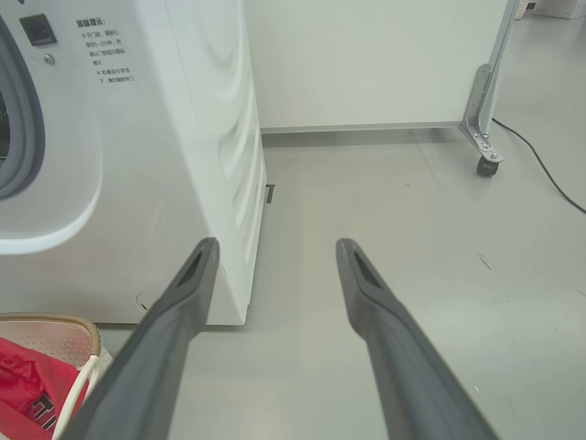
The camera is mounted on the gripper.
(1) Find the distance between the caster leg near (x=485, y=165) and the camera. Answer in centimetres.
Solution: 79.0
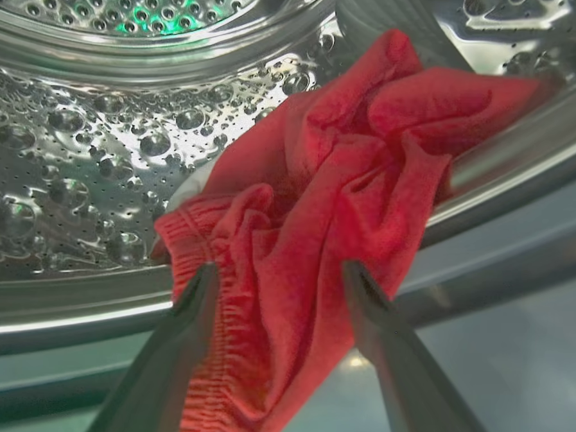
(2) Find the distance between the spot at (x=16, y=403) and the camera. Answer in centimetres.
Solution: 9.0
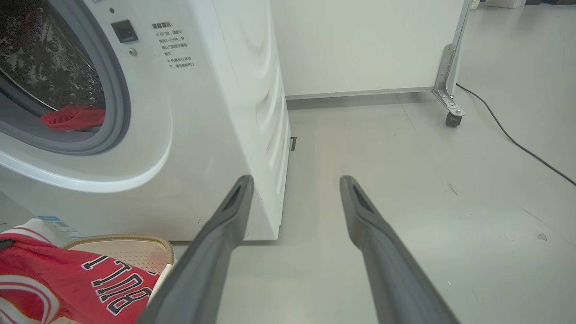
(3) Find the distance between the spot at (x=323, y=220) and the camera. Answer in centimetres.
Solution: 55.5
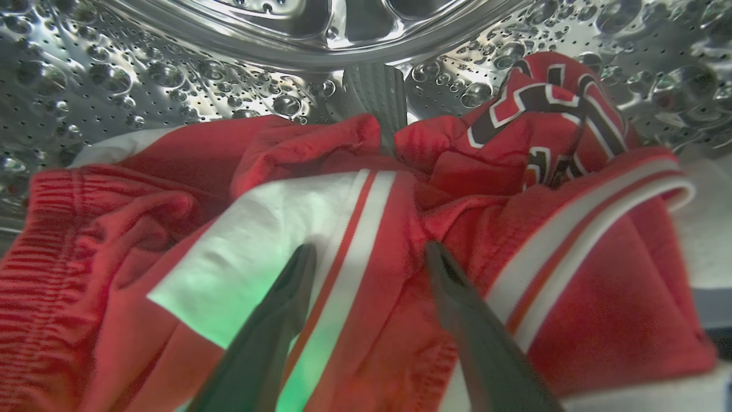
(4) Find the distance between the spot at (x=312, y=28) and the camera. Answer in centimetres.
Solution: 23.8
